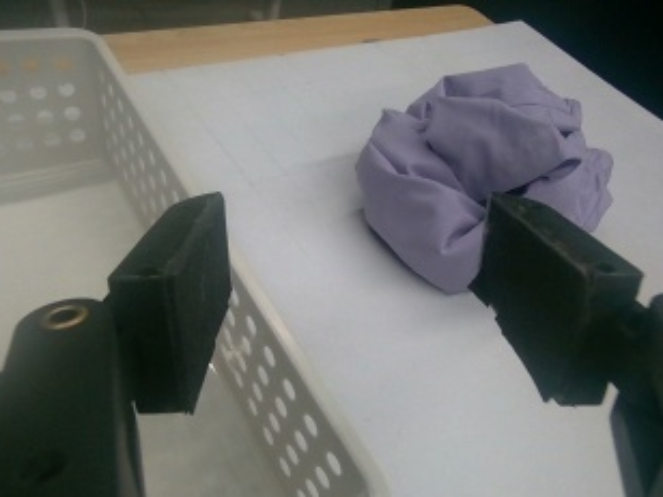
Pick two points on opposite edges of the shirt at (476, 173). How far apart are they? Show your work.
Physical span: about 15.3 cm
Edges: (368, 225), (580, 125)
Span in pixels = sqrt((580 - 368)^2 + (225 - 125)^2) = 234 px
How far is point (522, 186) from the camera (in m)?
0.283
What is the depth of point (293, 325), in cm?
26.8
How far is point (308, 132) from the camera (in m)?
0.389
